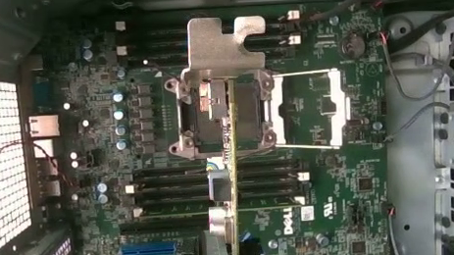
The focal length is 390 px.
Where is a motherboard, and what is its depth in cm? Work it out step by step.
Position in the image: (141, 155)
Opposite edges: (57, 156), (384, 146)
Span in the image = √((384 − 57)² + (156 − 146)²) = 327 px
Actual span ≈ 28.8 cm
Depth = focal length × actual span / span in the image = 390 × 28.8 / 327 = 34.3 cm
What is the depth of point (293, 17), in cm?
31.6
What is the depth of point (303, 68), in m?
0.337
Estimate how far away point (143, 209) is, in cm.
32.9
